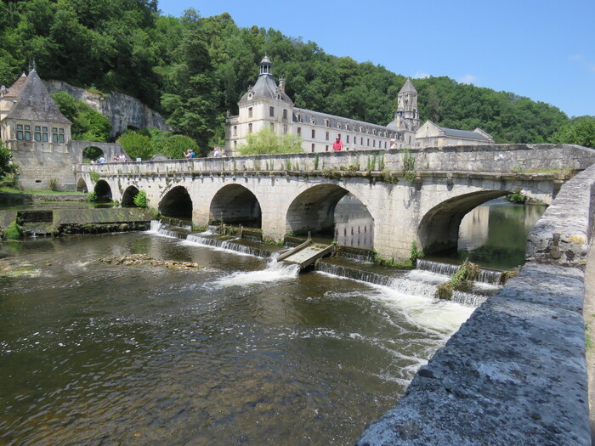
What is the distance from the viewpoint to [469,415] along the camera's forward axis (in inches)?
67.4

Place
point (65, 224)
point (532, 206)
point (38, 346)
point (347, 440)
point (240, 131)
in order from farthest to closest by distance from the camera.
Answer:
1. point (240, 131)
2. point (532, 206)
3. point (65, 224)
4. point (38, 346)
5. point (347, 440)

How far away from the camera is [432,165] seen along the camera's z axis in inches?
548

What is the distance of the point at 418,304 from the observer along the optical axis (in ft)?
38.4

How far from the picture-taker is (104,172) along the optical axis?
35812 millimetres

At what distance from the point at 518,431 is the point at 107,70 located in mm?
65773

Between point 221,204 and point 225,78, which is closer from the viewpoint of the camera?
point 221,204

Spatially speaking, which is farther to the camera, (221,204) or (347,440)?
(221,204)

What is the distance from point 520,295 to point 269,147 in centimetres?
3794

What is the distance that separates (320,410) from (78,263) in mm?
14312

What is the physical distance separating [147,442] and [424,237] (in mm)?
12291

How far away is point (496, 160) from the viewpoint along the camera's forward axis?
12328mm

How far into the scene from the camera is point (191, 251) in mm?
19562

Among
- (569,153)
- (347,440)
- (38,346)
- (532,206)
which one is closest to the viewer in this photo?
(347,440)

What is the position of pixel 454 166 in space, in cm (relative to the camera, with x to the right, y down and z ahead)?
(552, -200, 1328)

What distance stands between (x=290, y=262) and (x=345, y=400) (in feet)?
29.9

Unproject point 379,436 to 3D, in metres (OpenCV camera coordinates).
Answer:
(0.35, 0.91, 1.61)

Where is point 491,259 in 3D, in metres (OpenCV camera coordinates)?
(8.66, 1.63, 16.81)

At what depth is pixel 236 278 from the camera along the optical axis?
14.8m

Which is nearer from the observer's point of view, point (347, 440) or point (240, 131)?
point (347, 440)

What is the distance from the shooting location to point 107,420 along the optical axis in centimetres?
659

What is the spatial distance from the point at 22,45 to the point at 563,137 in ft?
234

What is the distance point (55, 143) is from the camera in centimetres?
4184
